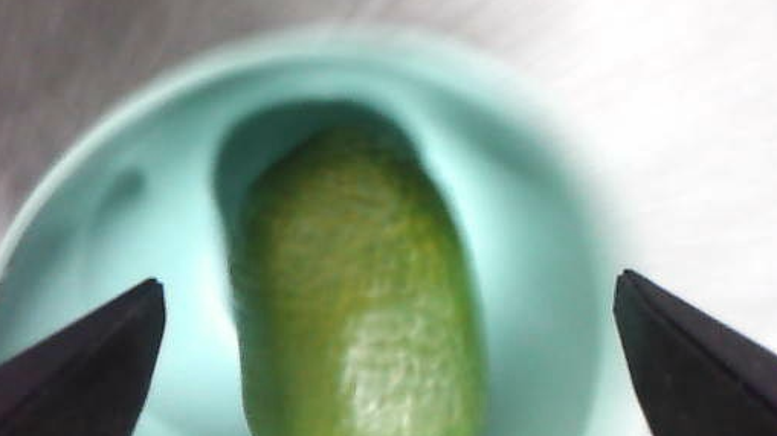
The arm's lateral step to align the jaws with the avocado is 0.8 centimetres to the left.
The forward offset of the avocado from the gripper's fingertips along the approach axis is 1.6 centimetres.
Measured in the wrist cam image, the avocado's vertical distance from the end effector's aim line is 1.6 centimetres down.
